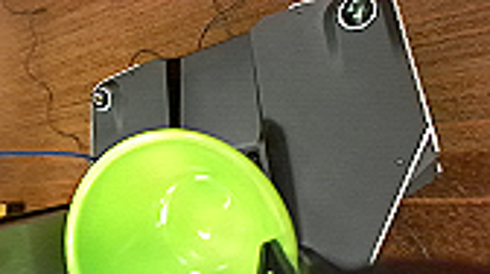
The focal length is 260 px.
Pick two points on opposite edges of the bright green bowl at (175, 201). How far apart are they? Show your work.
Physical size ≈ 10.6 cm
Edges: (74, 201), (278, 201)
Apparent size = 278 − 74 = 204 px
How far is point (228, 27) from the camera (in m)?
0.650
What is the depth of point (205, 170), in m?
0.147
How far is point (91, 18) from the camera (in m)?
0.940
